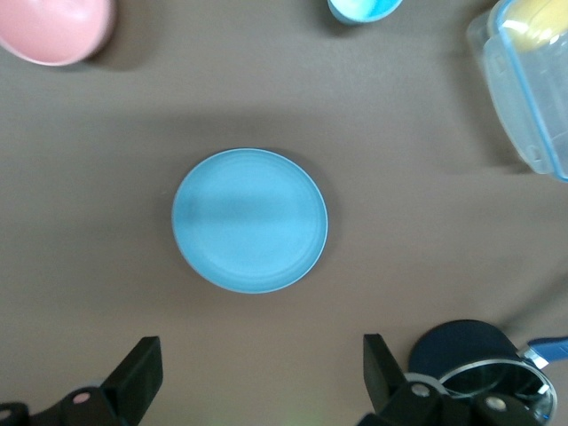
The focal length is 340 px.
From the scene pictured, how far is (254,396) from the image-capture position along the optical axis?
575 millimetres

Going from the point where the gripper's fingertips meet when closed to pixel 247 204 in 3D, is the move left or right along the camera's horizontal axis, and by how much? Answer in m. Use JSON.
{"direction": "left", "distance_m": 0.041}

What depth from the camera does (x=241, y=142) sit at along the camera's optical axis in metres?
0.43

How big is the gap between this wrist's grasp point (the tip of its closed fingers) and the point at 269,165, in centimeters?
29.6

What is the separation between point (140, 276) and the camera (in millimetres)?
501

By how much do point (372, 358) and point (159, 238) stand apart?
407 millimetres

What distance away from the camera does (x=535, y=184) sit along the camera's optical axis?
43.6cm

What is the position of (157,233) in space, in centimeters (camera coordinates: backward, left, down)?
(-47.6, 17.9, 2.7)

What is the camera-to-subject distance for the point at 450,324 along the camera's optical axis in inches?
20.01

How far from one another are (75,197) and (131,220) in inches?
3.13

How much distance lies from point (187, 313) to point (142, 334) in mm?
86

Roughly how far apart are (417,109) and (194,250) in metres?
0.34

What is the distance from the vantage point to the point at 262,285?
1.584 feet

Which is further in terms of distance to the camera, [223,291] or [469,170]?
[223,291]

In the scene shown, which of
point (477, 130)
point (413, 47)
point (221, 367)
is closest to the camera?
point (413, 47)

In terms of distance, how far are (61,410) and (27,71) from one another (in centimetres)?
45.7

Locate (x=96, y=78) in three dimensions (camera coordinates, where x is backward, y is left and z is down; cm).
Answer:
(-40.8, 22.8, -16.3)

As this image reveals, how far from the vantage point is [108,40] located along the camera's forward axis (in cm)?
39.3

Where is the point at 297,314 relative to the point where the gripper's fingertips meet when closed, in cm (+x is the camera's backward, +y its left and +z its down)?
(-35.2, -2.8, 9.1)

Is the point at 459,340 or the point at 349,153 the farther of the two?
the point at 459,340

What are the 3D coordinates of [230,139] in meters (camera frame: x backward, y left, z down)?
(-0.430, 0.070, -0.093)

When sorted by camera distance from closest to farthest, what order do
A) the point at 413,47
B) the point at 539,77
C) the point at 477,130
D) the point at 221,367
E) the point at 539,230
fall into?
the point at 539,77, the point at 413,47, the point at 477,130, the point at 539,230, the point at 221,367

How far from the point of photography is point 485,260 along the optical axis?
0.48 m

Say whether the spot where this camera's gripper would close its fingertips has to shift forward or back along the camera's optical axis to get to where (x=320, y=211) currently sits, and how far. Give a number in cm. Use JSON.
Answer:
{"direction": "forward", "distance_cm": 28.2}

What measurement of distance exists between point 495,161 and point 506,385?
0.31 meters

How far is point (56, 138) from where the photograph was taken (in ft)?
1.43

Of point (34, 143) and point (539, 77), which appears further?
point (34, 143)
